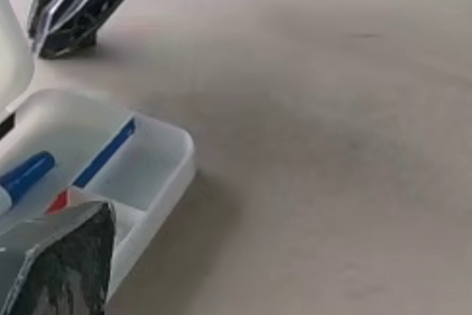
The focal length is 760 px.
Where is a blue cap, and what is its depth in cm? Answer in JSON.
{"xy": [31, 169], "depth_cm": 31.9}
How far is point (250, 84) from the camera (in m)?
0.413
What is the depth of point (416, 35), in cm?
48.6
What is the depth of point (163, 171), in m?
0.339
